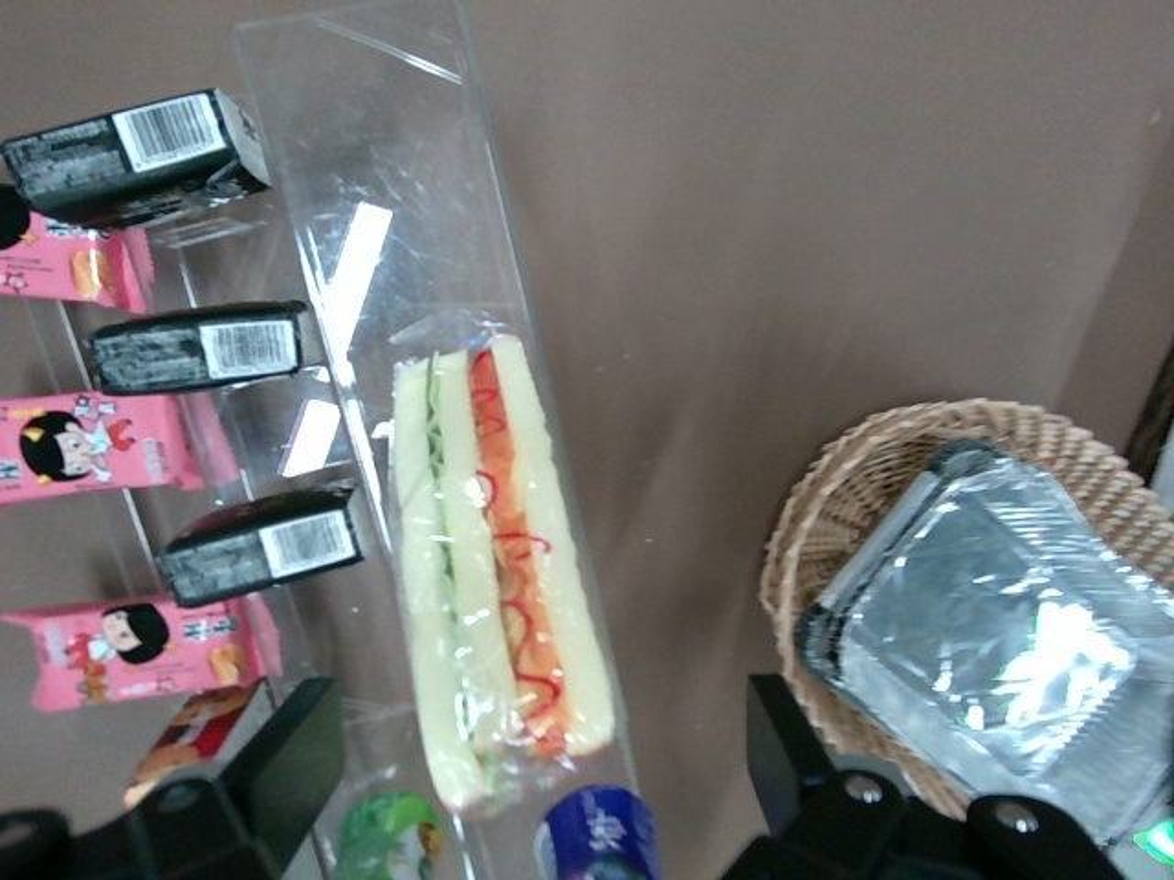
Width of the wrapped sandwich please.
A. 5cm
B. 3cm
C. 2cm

A

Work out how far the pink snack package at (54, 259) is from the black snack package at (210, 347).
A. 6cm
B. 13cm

B

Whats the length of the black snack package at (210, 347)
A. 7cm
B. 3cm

A

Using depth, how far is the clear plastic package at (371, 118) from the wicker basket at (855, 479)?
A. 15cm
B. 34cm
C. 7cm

B

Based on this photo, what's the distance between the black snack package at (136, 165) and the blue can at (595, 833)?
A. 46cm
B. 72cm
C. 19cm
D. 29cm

D

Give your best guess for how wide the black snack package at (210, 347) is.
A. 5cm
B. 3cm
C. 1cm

B

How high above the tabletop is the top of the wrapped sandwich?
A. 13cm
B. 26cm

B

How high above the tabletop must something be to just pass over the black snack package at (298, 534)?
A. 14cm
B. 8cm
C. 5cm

A

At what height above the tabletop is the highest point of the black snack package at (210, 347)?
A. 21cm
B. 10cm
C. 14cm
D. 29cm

C

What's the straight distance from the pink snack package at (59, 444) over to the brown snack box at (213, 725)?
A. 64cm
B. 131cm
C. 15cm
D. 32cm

C

